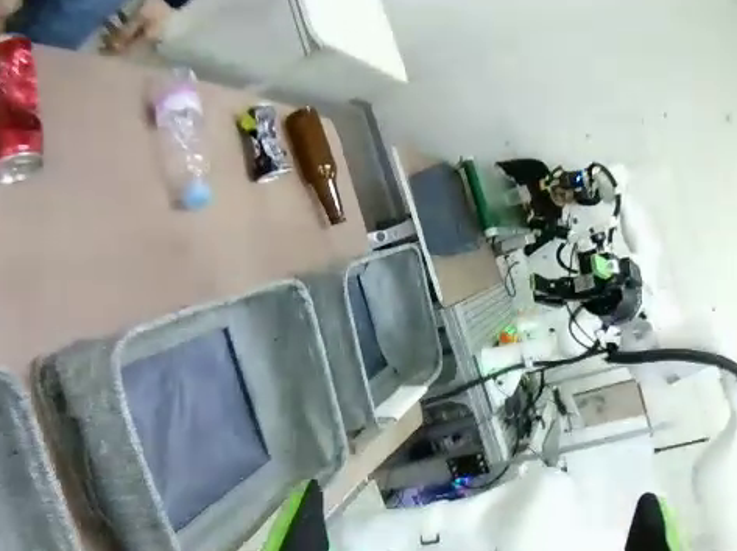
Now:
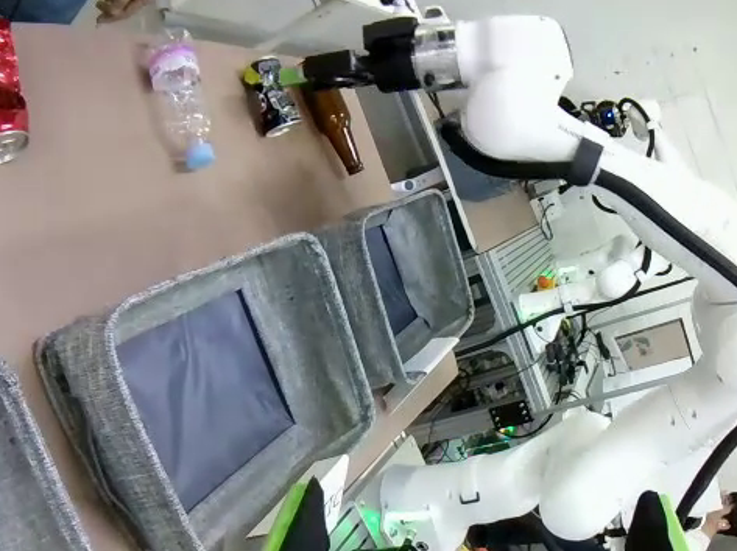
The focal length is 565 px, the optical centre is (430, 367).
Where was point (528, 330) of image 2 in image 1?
[489, 384]
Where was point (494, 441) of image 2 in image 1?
[450, 491]
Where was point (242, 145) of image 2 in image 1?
[235, 189]
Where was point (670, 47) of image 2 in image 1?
[642, 112]
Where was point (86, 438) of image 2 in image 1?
[81, 457]
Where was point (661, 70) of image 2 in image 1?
[631, 135]
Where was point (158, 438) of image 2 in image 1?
[149, 462]
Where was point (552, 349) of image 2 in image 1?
[511, 403]
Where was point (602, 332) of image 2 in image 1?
[560, 388]
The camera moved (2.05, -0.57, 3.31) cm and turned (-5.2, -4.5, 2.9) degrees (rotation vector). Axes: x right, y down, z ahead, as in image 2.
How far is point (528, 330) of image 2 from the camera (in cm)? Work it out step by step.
Match in image 1: (489, 384)
Lens distortion: small
Corrected for the turn = (489, 384) rotated by (5.2, 4.5, -2.9) degrees = (534, 328)
Shift in x = 534 − 528 = 6 px, too small to triangulate
Estimated depth ≈ 161.0 cm
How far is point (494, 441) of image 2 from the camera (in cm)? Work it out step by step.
Match in image 1: (450, 491)
Lens distortion: small
Corrected for the turn = (450, 491) rotated by (5.2, 4.5, -2.9) degrees = (499, 436)
Shift in x = 499 − 494 = 5 px, too small to triangulate
Estimated depth ≈ 171.7 cm
